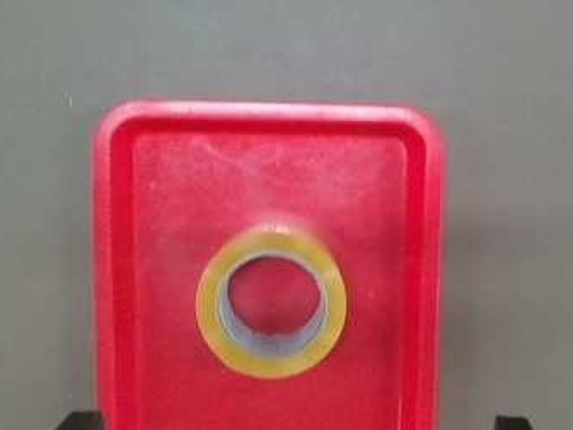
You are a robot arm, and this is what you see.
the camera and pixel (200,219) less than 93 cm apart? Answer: yes
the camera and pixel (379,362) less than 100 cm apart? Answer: yes
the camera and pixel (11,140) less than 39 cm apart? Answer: no
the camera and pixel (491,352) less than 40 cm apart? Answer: no
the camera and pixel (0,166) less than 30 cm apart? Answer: no
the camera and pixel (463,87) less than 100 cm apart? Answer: yes
